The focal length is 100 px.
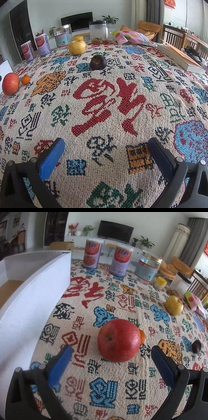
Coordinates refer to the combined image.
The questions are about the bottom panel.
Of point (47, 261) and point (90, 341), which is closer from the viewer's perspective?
point (90, 341)

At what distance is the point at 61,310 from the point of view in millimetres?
200

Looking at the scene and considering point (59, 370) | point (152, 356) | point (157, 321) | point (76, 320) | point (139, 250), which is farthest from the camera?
point (139, 250)

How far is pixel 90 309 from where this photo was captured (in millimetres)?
218

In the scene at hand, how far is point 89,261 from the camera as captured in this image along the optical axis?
32.4 cm

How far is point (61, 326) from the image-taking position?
0.580 ft

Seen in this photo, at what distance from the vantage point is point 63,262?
0.177 metres

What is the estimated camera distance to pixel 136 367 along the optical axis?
151 mm

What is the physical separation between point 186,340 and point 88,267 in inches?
16.55

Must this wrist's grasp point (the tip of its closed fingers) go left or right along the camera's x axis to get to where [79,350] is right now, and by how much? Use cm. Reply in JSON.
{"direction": "left", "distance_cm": 5.2}

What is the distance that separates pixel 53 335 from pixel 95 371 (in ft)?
0.317

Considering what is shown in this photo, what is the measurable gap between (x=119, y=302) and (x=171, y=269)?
2.054 m

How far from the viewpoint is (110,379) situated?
133 millimetres

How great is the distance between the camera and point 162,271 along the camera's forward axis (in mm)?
1427

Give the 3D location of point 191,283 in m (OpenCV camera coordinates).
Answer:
(0.370, -0.143, 0.283)

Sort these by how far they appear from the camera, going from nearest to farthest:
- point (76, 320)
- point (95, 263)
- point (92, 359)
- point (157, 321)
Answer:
point (92, 359)
point (76, 320)
point (157, 321)
point (95, 263)

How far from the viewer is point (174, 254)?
1604 mm

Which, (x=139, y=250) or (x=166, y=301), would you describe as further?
(x=139, y=250)

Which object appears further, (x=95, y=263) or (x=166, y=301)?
(x=95, y=263)

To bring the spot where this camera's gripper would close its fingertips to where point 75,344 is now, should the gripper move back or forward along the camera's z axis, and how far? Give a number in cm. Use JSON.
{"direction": "forward", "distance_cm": 3.2}

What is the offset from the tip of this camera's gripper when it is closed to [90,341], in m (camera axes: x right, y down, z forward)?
(-0.034, 0.008, 0.040)

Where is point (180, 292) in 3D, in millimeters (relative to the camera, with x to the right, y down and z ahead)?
(339, -110, 336)

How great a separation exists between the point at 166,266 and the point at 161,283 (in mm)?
1812

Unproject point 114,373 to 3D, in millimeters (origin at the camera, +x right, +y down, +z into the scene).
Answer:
(16, 93, 140)

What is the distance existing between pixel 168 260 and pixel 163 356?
2738 mm

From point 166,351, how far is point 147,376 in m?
0.082

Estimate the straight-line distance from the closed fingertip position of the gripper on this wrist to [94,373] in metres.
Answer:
0.058
